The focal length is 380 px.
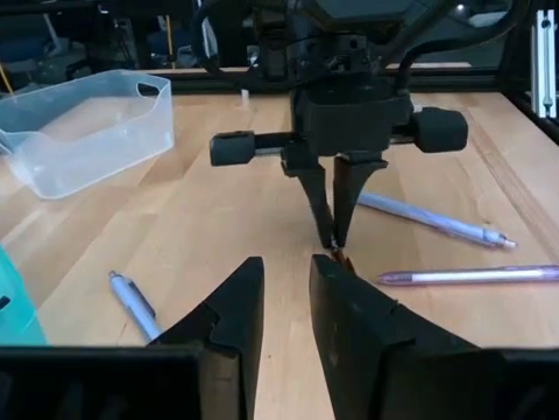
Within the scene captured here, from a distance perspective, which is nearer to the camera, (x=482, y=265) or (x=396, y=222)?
(x=482, y=265)

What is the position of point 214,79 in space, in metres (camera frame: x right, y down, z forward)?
(-0.118, -0.235, 0.677)

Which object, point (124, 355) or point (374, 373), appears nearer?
point (124, 355)

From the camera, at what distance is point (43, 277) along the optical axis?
0.957 feet

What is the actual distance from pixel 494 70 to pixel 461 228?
1.395ft

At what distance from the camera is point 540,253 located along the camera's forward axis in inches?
12.00

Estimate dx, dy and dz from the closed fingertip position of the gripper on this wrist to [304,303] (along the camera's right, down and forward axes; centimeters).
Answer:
(1.6, 4.5, 15.6)

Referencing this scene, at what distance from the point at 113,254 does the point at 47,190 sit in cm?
14.1

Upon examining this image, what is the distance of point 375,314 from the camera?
0.07 metres

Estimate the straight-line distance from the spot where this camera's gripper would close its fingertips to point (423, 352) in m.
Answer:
0.06

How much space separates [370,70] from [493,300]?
0.575 ft

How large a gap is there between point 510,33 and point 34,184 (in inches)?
26.10

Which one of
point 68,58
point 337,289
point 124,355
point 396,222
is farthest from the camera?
point 68,58

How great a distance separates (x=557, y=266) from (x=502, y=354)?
30.2cm

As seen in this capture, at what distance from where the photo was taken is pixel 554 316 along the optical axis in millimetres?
254

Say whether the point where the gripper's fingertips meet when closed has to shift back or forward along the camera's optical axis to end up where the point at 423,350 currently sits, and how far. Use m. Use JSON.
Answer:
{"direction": "back", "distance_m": 0.050}

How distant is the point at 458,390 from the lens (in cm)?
4.2

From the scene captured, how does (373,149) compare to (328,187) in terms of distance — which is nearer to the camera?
(373,149)

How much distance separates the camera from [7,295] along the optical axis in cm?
27.4

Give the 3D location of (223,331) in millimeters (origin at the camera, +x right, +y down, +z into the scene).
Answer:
(-10, 21, 64)

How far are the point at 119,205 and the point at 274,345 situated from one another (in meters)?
0.23

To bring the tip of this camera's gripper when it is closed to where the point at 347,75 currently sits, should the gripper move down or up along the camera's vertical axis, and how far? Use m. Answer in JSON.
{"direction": "up", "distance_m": 0.109}

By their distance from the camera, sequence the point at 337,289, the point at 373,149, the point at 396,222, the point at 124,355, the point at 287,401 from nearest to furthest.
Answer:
the point at 124,355, the point at 337,289, the point at 287,401, the point at 373,149, the point at 396,222

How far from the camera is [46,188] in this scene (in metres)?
0.38

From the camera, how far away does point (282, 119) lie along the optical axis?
0.55 meters

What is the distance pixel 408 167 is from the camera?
1.392ft

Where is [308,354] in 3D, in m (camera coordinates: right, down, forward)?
(0.017, 0.088, 0.232)
